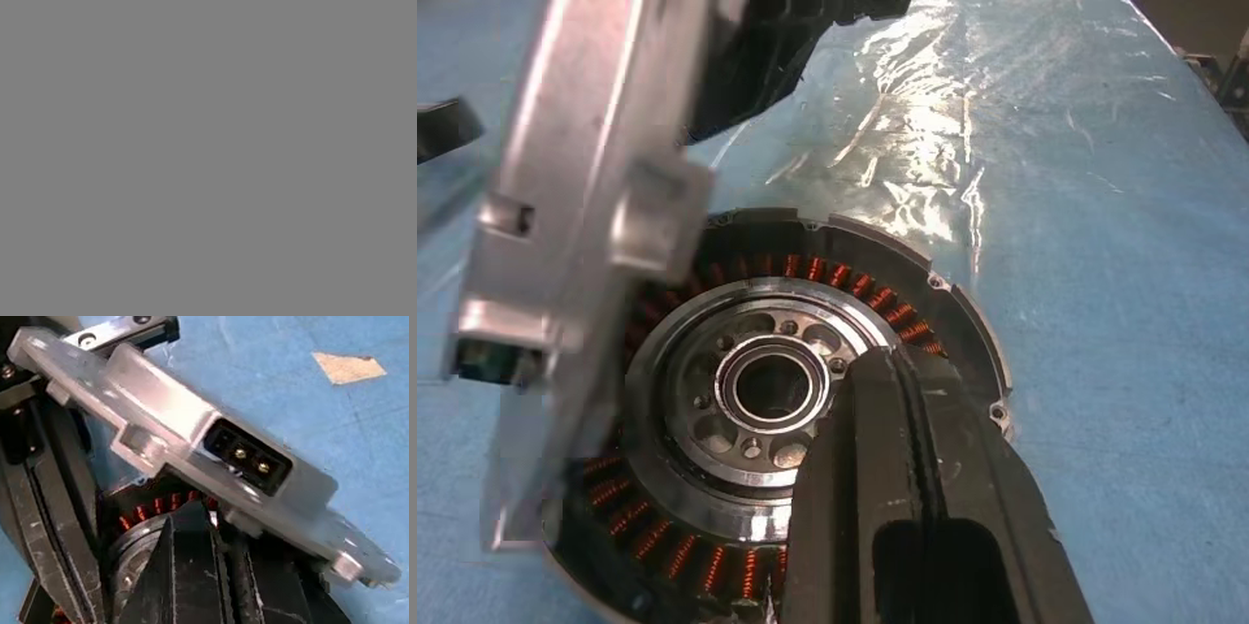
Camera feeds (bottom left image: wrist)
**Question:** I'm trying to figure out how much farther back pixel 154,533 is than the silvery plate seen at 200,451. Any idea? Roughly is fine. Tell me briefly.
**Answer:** Estimated 54 mm.

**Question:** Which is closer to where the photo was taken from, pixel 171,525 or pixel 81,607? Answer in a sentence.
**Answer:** That would be pixel 171,525.

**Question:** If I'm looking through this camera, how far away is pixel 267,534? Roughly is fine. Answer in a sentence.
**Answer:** It's 87 mm away.

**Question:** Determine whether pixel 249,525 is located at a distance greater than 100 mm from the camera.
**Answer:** no

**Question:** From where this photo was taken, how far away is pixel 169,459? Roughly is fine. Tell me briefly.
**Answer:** About 82 mm.

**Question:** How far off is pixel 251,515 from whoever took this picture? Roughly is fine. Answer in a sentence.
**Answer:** I'd say 83 mm.

